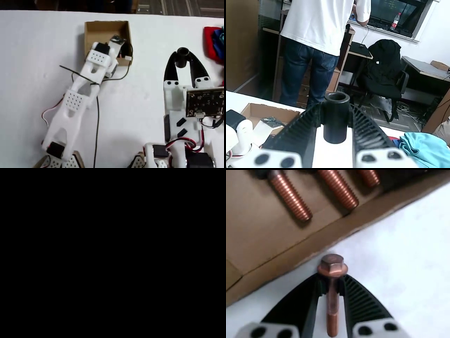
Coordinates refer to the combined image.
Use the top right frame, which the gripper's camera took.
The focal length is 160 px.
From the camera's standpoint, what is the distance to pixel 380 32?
2022mm

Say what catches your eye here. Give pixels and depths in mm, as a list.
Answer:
- sleeve (336,123): 127 mm

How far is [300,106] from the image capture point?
1434 mm

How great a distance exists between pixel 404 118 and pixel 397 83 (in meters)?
0.511

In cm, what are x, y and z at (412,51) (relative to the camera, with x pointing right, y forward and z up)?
(101.3, 223.0, 45.7)

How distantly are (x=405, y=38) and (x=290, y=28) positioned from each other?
1750mm

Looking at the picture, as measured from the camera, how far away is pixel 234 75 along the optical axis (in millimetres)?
1216

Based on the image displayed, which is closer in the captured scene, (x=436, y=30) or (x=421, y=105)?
(x=436, y=30)

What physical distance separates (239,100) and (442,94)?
8.508 ft

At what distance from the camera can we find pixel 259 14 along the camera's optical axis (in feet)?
4.402

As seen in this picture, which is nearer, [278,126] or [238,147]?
[238,147]

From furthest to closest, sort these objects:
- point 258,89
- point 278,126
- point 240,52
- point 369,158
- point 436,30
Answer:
point 436,30, point 258,89, point 240,52, point 278,126, point 369,158

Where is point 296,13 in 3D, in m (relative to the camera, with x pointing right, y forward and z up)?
(-0.225, 0.795, 0.354)

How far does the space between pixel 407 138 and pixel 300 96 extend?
3.456 feet

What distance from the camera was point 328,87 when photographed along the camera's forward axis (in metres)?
1.352

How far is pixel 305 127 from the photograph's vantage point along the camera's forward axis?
0.101 meters

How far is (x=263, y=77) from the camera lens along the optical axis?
1.782 metres

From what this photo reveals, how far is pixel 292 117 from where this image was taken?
496 mm
